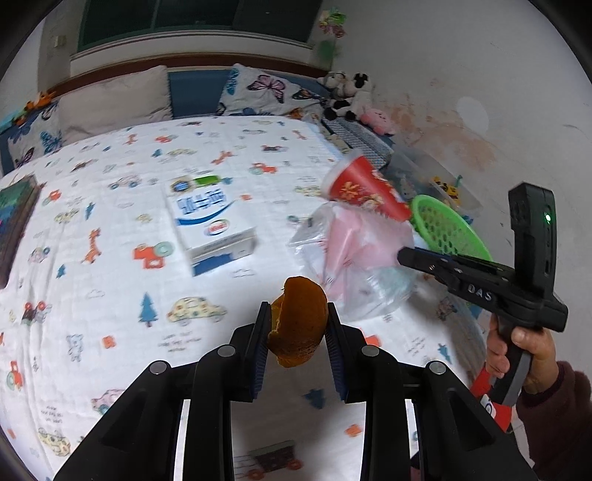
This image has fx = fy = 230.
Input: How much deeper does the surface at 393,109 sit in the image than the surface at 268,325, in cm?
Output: about 95.1 cm
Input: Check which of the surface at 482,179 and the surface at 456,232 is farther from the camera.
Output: the surface at 482,179
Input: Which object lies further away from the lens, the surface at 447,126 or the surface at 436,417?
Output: the surface at 447,126
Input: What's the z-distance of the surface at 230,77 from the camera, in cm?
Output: about 88.2 cm
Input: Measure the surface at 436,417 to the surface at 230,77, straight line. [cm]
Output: about 132.0 cm
